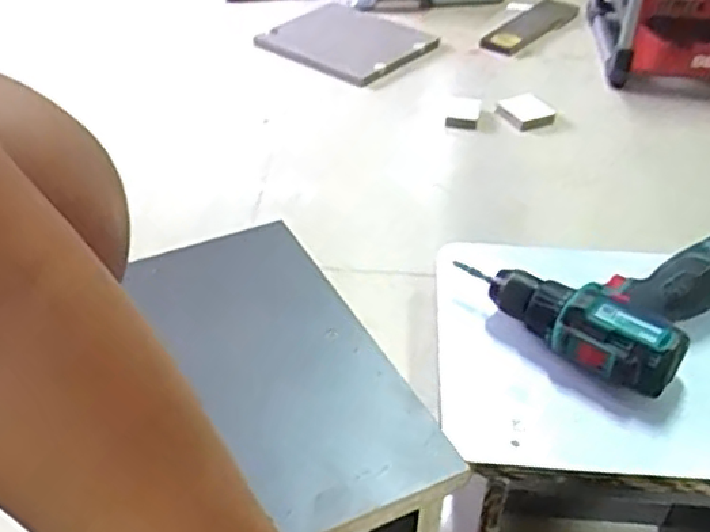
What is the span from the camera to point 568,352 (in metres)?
0.65

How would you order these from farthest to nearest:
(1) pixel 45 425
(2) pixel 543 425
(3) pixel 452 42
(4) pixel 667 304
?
(3) pixel 452 42
(4) pixel 667 304
(2) pixel 543 425
(1) pixel 45 425

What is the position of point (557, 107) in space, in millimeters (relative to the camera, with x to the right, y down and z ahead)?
(360, -281, 1451)

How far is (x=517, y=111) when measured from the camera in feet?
5.02

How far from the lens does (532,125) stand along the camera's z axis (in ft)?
4.65

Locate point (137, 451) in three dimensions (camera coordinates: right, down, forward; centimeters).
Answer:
(-7.5, 6.4, 28.1)

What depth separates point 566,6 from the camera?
76.36 inches

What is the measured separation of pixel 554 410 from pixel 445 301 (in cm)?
14.9

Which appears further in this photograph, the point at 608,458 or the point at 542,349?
the point at 542,349

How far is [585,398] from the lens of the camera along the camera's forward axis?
635 millimetres

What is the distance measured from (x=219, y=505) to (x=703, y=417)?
453 millimetres

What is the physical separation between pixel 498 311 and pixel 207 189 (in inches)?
34.27

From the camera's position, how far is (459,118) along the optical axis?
143.1cm

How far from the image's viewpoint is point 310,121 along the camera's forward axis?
1.52 meters

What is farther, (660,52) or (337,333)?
(660,52)

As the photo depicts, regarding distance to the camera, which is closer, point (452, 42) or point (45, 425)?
point (45, 425)

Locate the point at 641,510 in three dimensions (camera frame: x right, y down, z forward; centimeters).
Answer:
(28.3, 24.3, 80.8)

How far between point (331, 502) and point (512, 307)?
0.28 m

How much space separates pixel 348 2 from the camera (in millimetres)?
1818

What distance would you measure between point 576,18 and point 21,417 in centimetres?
181.1

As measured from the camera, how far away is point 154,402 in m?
0.28

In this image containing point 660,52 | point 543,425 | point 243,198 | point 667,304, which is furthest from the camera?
point 660,52

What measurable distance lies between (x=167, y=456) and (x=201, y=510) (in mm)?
29
